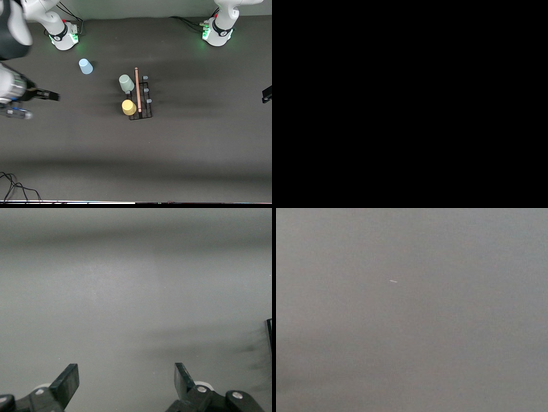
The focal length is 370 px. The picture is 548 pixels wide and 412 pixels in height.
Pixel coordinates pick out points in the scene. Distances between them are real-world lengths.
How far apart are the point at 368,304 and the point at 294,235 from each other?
0.440 ft

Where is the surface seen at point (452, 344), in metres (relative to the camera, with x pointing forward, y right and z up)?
(0.531, 0.056, -0.049)

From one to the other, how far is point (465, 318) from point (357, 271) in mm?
162

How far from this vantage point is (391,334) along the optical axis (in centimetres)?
52.3

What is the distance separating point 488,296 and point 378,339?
16.1cm

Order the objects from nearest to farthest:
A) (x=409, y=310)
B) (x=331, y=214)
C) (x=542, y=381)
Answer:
(x=331, y=214)
(x=409, y=310)
(x=542, y=381)

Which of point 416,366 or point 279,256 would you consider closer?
point 279,256

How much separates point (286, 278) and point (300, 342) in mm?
92

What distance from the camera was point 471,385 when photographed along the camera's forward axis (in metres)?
0.548

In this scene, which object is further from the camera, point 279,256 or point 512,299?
point 512,299

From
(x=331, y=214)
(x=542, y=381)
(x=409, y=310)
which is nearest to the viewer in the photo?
(x=331, y=214)

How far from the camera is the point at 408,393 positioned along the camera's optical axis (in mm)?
546

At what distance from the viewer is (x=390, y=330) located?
522 millimetres

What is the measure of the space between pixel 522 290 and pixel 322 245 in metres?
0.272

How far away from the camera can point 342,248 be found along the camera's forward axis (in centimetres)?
49.2

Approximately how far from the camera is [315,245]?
0.489 m

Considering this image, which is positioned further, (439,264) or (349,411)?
(349,411)

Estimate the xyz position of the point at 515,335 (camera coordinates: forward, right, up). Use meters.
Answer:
(0.534, 0.142, -0.037)

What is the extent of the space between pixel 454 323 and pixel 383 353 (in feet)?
0.356

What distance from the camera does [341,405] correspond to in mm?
545

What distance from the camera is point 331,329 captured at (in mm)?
516

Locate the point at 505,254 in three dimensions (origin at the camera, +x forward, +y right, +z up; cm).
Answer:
(50.7, 11.9, 6.9)

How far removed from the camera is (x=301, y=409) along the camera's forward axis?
1.780 feet
